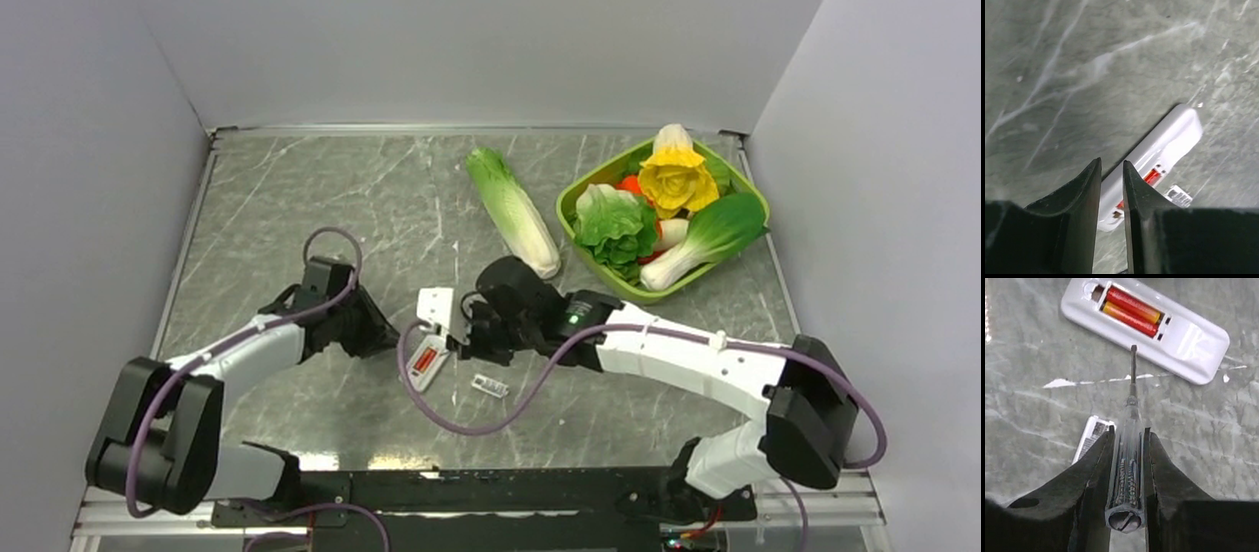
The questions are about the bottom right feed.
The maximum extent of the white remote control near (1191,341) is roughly 5 inches.
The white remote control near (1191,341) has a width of 2 inches.
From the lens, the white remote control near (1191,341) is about 11 inches away.
